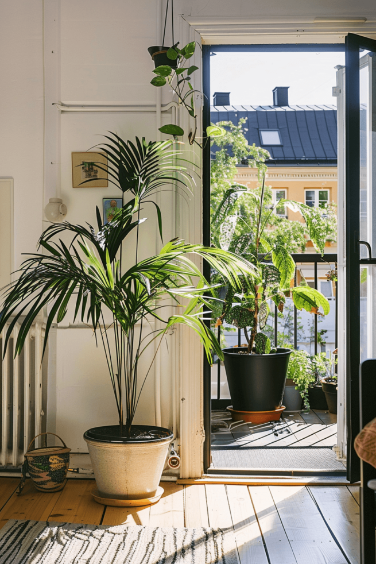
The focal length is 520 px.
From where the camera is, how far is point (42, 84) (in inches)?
100

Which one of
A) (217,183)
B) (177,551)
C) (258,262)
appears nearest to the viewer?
(177,551)

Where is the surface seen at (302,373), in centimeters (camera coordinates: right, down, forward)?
(81, 65, 368)

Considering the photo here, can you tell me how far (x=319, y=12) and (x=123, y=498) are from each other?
2.42 m

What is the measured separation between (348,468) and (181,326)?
104 cm

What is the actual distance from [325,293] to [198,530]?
9.73 metres

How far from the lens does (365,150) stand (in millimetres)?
2564

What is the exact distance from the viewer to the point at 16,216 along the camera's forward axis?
8.48 ft

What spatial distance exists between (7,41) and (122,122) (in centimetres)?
71

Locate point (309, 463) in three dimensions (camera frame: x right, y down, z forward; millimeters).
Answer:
(648, 969, 2770)

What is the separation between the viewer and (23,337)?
1851mm

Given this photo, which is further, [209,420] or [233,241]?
[233,241]

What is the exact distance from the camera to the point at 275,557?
1.78m

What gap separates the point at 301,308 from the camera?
342 centimetres

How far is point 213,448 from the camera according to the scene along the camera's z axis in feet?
9.95

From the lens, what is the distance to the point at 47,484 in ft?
7.62

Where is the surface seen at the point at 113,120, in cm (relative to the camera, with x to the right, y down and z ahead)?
(-36, -79, 253)

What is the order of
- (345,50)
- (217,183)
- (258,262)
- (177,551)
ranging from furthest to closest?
(217,183), (258,262), (345,50), (177,551)

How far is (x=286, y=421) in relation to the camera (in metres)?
3.63

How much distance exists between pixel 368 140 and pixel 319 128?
12706 millimetres

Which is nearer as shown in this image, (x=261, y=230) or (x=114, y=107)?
(x=114, y=107)

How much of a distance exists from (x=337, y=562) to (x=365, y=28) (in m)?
2.34

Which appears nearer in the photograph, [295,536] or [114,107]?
[295,536]
